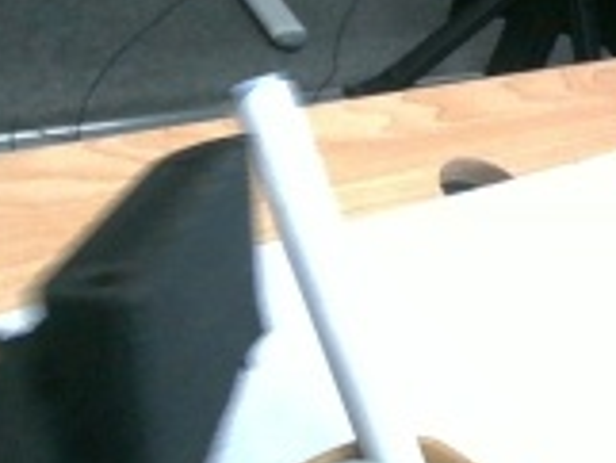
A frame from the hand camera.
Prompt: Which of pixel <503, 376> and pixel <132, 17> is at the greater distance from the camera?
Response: pixel <132, 17>

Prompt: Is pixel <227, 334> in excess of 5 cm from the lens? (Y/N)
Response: Y

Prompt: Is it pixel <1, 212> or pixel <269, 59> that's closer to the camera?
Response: pixel <1, 212>

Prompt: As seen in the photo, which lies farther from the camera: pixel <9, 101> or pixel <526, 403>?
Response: pixel <9, 101>

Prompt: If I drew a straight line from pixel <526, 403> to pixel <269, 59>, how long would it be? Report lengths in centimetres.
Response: about 128 cm

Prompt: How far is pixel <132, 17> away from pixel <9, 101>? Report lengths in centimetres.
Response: about 32 cm

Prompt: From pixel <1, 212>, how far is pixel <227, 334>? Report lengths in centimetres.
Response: about 29 cm

